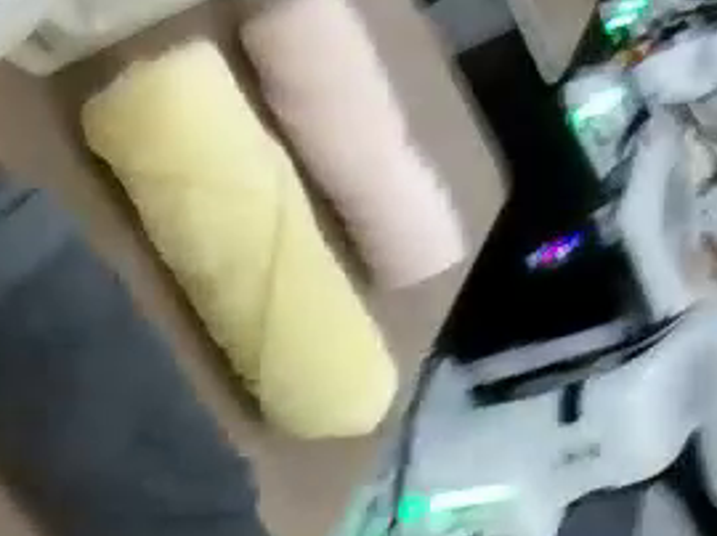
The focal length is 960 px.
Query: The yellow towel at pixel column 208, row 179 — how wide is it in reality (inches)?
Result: 3.0 inches
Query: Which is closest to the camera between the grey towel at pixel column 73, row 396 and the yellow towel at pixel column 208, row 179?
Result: the grey towel
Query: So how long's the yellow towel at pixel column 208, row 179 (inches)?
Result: 8.9 inches
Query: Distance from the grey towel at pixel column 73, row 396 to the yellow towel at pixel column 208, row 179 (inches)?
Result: 6.4 inches
